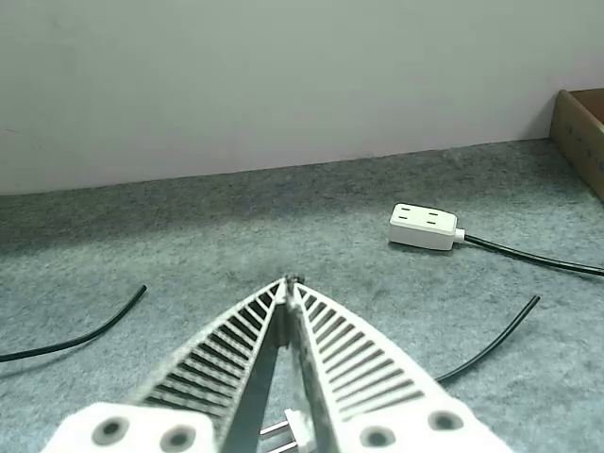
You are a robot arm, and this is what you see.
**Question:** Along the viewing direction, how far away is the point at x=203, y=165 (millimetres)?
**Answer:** Close to 478 mm.

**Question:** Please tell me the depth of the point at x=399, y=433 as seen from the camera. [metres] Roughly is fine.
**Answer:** The point at x=399, y=433 sits about 0.07 m away.

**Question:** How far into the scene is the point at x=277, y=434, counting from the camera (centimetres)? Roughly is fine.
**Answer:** The point at x=277, y=434 sits about 22 cm away.

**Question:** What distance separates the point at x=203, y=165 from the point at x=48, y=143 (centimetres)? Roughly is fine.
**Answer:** Approximately 17 cm.

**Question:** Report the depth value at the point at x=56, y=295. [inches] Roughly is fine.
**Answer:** Roughly 14 in.

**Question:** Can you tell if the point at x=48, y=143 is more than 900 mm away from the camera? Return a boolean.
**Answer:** false

